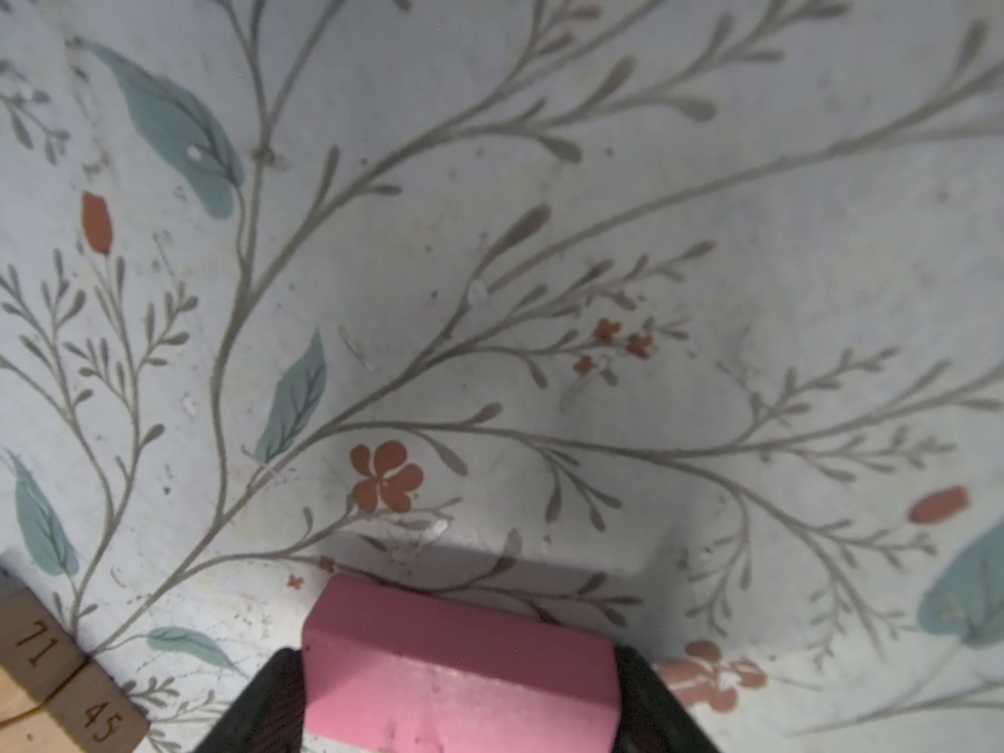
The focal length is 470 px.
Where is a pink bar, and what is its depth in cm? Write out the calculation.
Position in the image: (484, 694)
Endpoints: (303, 652), (616, 729)
Apparent size = sqrt((616 - 303)^2 + (729 - 652)^2) = 322 px
Actual size ≈ 5.9 cm
Distance = focal length * actual size / apparent size = 470 * 5.9 / 322 = 8.6 cm
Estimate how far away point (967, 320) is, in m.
0.067
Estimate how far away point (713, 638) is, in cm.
9.2
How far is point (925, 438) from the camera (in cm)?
7.4
